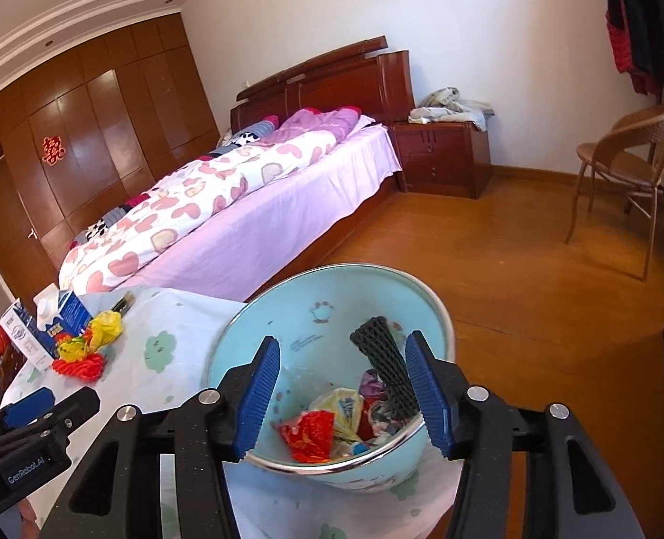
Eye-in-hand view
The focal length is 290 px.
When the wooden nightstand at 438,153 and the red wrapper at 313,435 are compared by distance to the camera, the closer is the red wrapper.
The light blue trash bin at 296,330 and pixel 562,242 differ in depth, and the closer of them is the light blue trash bin at 296,330.
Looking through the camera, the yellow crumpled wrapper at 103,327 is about 27.3cm away.
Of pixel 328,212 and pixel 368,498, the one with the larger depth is pixel 328,212.
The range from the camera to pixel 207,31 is 238.6cm.
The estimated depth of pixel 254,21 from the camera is 201.4cm.
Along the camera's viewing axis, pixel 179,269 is 92.6cm out.
